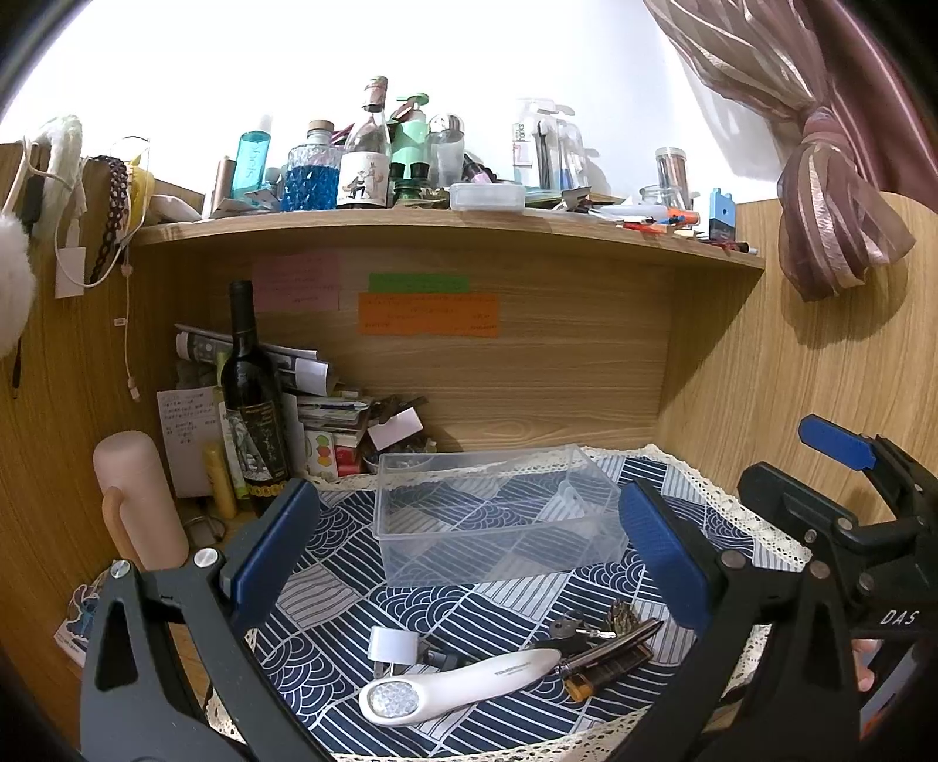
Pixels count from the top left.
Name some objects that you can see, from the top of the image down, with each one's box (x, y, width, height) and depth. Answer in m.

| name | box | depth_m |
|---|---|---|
| green pump bottle | [391, 93, 38, 86] | 0.379 |
| blue liquid glass bottle | [232, 115, 40, 83] | 0.320 |
| blue liquid glass bottle | [281, 120, 62, 91] | 0.286 |
| clear plastic box | [449, 182, 76, 30] | 0.266 |
| dark wine bottle | [221, 280, 68, 235] | 0.329 |
| orange sticky note | [358, 292, 140, 46] | 0.525 |
| clear plastic box | [373, 445, 255, 142] | 0.419 |
| metal key | [549, 618, 69, 21] | 0.250 |

